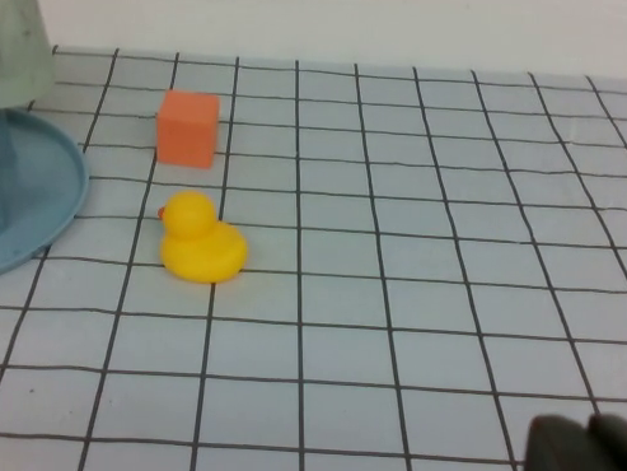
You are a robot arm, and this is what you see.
**Question:** The spot at column 447, row 51 closer than 1 m to the lens? Answer yes or no.
**Answer:** yes

**Question:** Tell me the distance from the camera to the spot at column 177, row 414. (Unit: metres) Round it. Leave out the unit.
**Answer:** 0.36

**Question:** What's the camera depth reading for the spot at column 598, row 197 (metres)? Round it. Leave out the unit.
**Answer:** 0.56

**Question:** Check whether the distance from the camera to the spot at column 349, row 166 exceeds 1 m. Answer yes or no.
**Answer:** no

**Question:** What's the depth of the spot at column 316, row 154 in this frame (metres)? Round it. Leave out the unit.
**Answer:** 0.56

